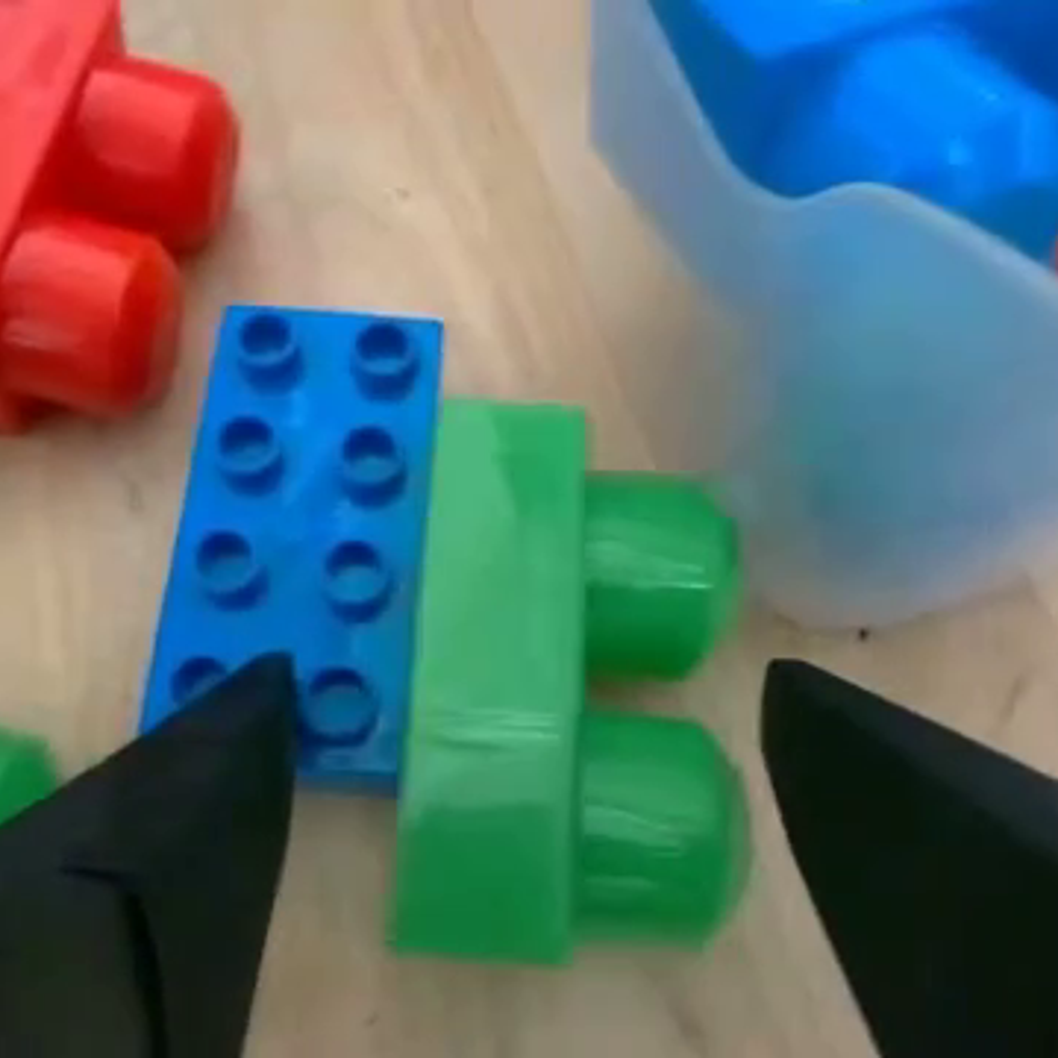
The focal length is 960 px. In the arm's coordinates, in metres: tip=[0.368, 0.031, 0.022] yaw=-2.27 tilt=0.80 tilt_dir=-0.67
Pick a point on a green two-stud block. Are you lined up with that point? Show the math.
Green two-stud block: pixel (530, 706)
Where the gripper would land if lowered vertically: (541, 700)
Gap right in the image: about -0.002 m
Gap up in the image: about -0.003 m
Image right, in the arm's axes = (cos(yaw), sin(yaw)) = (cos(-2.27), sin(-2.27)) = (-0.644, -0.765)
Image up, in the arm's axes = (-sin(yaw), cos(yaw)) = (0.765, -0.644)
Move = gap right * image right + gap up * image up = -0.002 * (-0.644, -0.765) + (-0.003) * (0.765, -0.644) = (-0.001, 0.003) m
Target = tip + move = (0.368, 0.031) + (-0.001, 0.003) = (0.367, 0.034) m
Length of the move = sqrt((-0.001)^2 + 0.003^2) = 0.003 m
Lined up (within 0.02 m)? 0.003 < 0.02, so yes
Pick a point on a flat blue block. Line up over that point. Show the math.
Flat blue block: pixel (298, 545)
Where the gripper would land if lowered vertically: (541, 700)
Gap right in the image: about -0.029 m
Gap up in the image: about 0.019 m
Image right, in the arm's axes = (cos(yaw), sin(yaw)) = (cos(-2.27), sin(-2.27)) = (-0.644, -0.765)
Image up, in the arm's axes = (-sin(yaw), cos(yaw)) = (0.765, -0.644)
Move = gap right * image right + gap up * image up = -0.029 * (-0.644, -0.765) + 0.019 * (0.765, -0.644) = (0.033, 0.010) m
Target = tip + move = (0.368, 0.031) + (0.033, 0.010) = (0.401, 0.041) m
Length of the move = sqrt(0.033^2 + 0.010^2) = 0.034 m
Lined up before the move (within 0.02 m)? 0.034 >= 0.02, so no
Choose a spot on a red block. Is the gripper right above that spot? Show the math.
Red block: pixel (22, 192)
Where the gripper would land if lowered vertically: (541, 700)
Gap right in the image: about -0.066 m
Gap up in the image: about 0.065 m
Image right, in the arm's axes = (cos(yaw), sin(yaw)) = (cos(-2.27), sin(-2.27)) = (-0.644, -0.765)
Image up, in the arm's axes = (-sin(yaw), cos(yaw)) = (0.765, -0.644)
Move = gap right * image right + gap up * image up = -0.066 * (-0.644, -0.765) + 0.065 * (0.765, -0.644) = (0.092, 0.009) m
Target = tip + move = (0.368, 0.031) + (0.092, 0.009) = (0.460, 0.040) m
Length of the move = sqrt(0.092^2 + 0.009^2) = 0.092 m
Lined up (within 0.02 m)? 0.092 >= 0.02, so no
